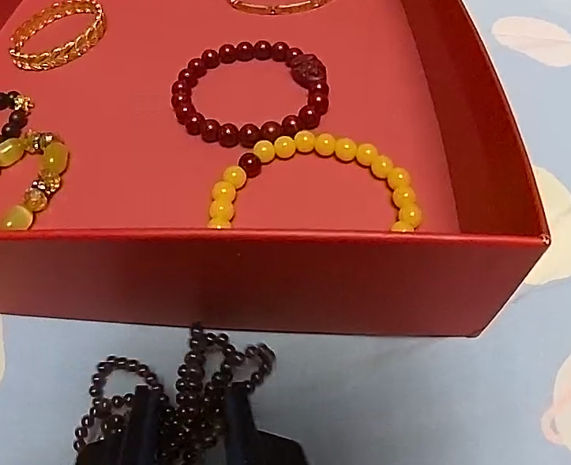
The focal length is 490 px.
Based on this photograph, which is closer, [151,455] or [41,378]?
[151,455]

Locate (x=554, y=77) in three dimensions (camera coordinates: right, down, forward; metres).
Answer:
(0.126, -0.072, 0.193)

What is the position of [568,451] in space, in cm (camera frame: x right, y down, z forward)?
(8.3, 5.7, 11.1)

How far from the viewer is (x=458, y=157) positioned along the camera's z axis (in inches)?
6.00

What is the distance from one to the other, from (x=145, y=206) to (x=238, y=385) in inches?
2.97

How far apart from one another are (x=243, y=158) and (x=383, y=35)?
0.100 meters

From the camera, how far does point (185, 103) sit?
182 millimetres

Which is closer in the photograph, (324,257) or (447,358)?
(324,257)

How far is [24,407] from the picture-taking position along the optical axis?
0.124 metres

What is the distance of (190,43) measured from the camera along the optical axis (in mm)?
215

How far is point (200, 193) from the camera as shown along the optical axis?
0.538ft

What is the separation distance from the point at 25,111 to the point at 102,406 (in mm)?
142

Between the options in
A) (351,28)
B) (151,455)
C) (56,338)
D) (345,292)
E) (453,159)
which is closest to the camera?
(151,455)

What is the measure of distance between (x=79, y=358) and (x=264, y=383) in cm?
5.6

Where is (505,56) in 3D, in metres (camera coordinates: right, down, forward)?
(0.104, -0.082, 0.201)

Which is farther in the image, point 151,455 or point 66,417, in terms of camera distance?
point 66,417

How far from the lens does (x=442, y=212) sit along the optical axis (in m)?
0.153

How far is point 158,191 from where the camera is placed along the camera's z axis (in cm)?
16.5

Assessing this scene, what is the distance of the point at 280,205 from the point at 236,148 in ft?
0.102

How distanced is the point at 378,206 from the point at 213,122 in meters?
0.066

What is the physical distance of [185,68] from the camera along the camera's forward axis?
0.195m

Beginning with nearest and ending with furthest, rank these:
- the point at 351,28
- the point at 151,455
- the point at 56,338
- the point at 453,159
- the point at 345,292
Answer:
1. the point at 151,455
2. the point at 345,292
3. the point at 56,338
4. the point at 453,159
5. the point at 351,28

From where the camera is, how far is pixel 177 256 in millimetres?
102
